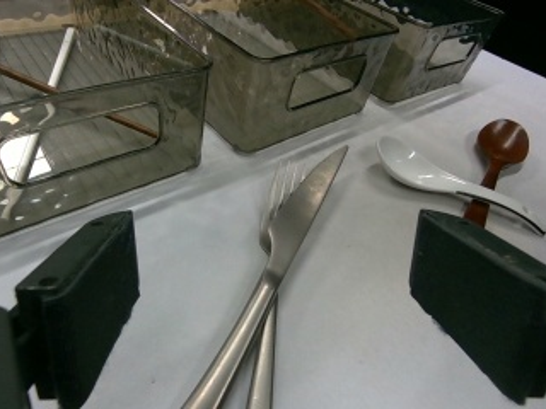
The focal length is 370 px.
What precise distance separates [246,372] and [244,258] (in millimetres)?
65

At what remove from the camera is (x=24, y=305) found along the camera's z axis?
0.059 meters

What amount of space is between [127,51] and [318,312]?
0.835 feet

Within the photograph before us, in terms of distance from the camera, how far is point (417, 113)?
37.9cm

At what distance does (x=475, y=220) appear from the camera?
10.51 inches

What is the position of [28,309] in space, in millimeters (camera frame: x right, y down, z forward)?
(-41, 18, 59)

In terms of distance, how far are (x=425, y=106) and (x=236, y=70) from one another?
0.235 meters

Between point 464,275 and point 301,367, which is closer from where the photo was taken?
point 464,275

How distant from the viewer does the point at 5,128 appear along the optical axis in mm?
155

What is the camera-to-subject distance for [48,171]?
0.746ft

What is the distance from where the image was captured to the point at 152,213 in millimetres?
224

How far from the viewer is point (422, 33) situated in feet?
1.063

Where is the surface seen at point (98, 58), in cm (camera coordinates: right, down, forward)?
(-16.4, -13.7, 33.4)

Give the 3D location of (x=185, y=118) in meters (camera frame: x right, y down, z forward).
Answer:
(-0.053, -0.052, 0.220)

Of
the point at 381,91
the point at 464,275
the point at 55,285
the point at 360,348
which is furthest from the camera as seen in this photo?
the point at 381,91

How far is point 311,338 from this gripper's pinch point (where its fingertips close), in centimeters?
9.7

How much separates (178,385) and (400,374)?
0.350ft

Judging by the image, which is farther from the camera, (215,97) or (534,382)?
(215,97)

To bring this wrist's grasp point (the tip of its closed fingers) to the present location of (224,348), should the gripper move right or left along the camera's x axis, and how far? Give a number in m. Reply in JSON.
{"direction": "left", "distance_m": 0.024}

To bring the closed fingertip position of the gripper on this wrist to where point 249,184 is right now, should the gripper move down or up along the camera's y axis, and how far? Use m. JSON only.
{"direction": "up", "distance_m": 0.021}

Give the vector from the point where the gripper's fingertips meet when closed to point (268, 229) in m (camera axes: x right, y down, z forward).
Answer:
(-0.004, 0.006, 0.098)

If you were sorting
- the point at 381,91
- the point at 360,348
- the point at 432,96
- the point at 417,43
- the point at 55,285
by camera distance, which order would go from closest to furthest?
the point at 55,285, the point at 360,348, the point at 417,43, the point at 381,91, the point at 432,96

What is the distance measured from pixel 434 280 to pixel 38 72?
0.347 meters

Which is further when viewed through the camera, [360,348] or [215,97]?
[215,97]

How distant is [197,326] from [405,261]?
13.5 centimetres

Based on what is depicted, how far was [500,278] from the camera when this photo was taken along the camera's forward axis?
7.4cm

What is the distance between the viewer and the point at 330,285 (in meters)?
0.214
